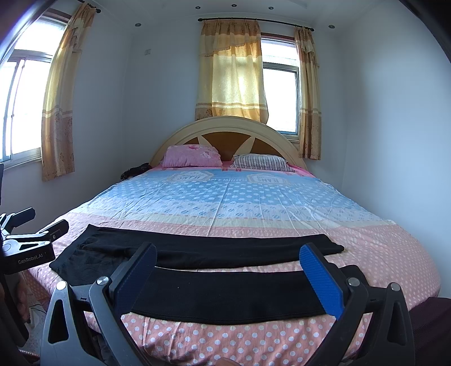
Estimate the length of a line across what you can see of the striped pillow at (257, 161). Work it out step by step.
Real size ≈ 54.1 cm
Edge pixels: (234, 160), (287, 163)
Apparent size = √((287 − 234)² + (163 − 160)²) = 53 px
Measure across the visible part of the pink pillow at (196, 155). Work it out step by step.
Real size ≈ 57.0 cm
Edge pixels: (164, 156), (220, 155)
Apparent size = √((220 − 164)² + (156 − 155)²) = 56 px
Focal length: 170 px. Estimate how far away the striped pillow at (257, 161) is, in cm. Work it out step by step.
Depth = focal length × real size ÷ apparent size = 170 × 54.1 ÷ 53 = 173.5 cm
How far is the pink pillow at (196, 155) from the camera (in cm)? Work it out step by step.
Depth = focal length × real size ÷ apparent size = 170 × 57.0 ÷ 56 = 173.0 cm
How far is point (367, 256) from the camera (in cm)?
36.7
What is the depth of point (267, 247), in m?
0.47
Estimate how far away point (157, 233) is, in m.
0.53
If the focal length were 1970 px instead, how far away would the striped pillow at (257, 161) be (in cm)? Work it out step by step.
Depth = focal length × real size ÷ apparent size = 1970 × 54.1 ÷ 53 = 2010.9 cm
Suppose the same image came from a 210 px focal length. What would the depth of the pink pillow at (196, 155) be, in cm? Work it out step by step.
Depth = focal length × real size ÷ apparent size = 210 × 57.0 ÷ 56 = 213.8 cm
